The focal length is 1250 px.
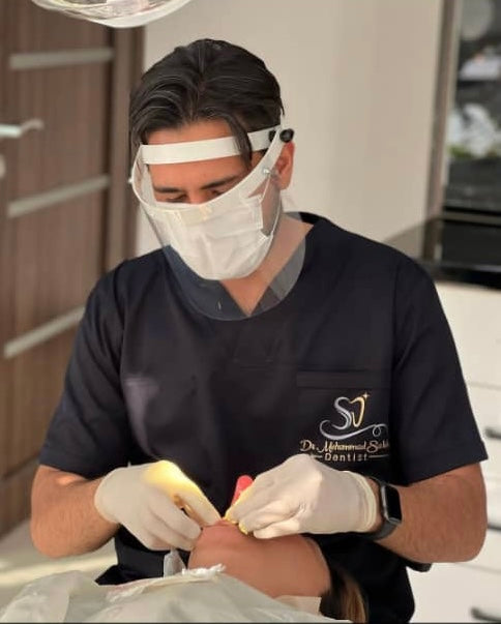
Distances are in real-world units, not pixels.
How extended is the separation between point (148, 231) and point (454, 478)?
83.3 inches

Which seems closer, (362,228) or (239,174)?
(239,174)

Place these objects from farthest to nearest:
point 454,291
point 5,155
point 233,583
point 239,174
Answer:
point 5,155
point 454,291
point 239,174
point 233,583

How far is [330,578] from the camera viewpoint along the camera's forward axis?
142 centimetres

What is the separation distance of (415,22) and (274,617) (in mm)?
2042

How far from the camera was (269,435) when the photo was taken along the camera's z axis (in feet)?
5.10

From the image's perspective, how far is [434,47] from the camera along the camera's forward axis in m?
2.93

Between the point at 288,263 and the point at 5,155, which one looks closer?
the point at 288,263

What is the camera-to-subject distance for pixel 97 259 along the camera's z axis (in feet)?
11.5

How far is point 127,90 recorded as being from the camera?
346 centimetres

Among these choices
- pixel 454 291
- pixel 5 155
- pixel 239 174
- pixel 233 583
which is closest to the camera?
pixel 233 583

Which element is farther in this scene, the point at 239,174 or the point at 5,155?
the point at 5,155

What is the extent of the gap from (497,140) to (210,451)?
5.37 feet

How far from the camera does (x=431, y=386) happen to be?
1.53 meters

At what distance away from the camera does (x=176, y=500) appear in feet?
4.65

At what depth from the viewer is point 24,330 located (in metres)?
3.15

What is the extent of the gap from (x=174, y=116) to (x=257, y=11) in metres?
1.49

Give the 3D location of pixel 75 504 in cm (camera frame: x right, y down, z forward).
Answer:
(-21, 23, 149)

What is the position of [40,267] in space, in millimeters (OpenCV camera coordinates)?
(-534, -113, 3180)

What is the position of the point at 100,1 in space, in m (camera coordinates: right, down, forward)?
(-0.17, -0.36, 1.45)

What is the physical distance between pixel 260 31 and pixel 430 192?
0.56 metres

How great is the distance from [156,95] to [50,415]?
2048mm

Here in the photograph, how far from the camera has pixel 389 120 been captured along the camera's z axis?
295 centimetres
